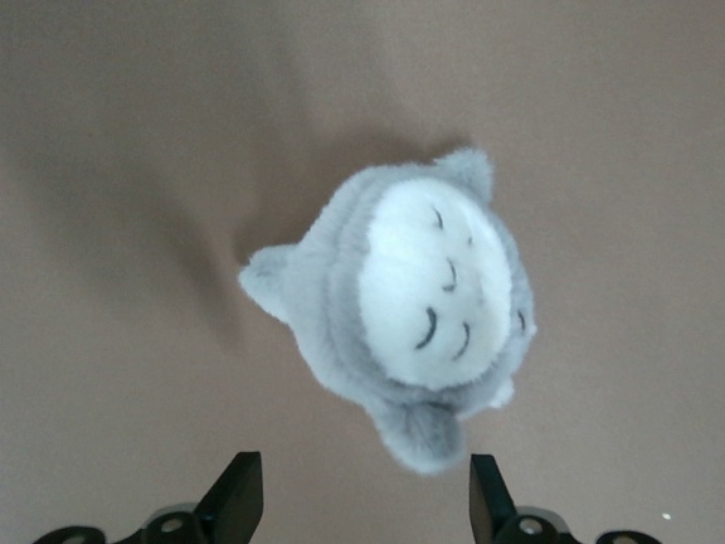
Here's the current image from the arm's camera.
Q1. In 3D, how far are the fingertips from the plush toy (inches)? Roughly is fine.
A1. 3 inches.

